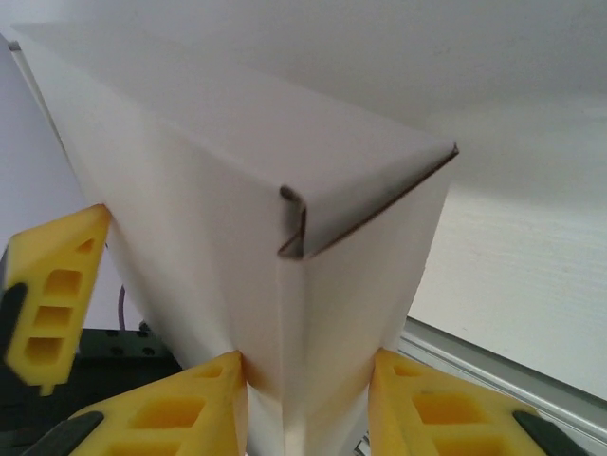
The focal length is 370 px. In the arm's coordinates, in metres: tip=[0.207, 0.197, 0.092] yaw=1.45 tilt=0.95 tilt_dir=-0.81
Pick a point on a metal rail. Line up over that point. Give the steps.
Metal rail: at (493, 365)
Going straight down, the gripper lands at: (309, 368)
Offset right in the picture ~ 0.071 m
Offset up in the picture ~ -0.120 m
Picture right, in the arm's axes = (cos(yaw), sin(yaw)) = (cos(1.45), sin(1.45)) = (0.121, 0.993)
Picture up, in the arm's axes = (-sin(yaw), cos(yaw)) = (-0.993, 0.121)
Move = offset right * picture right + offset up * picture up = 0.071 * (0.121, 0.993) + (-0.120) * (-0.993, 0.121) = (0.128, 0.056) m
New position = tip + move = (0.207, 0.197) + (0.128, 0.056) = (0.335, 0.253) m
Distance to move = sqrt(0.128**2 + 0.056**2) = 0.140 m
Lined up to begin with (within 0.02 m)? 0.140 >= 0.02, so no
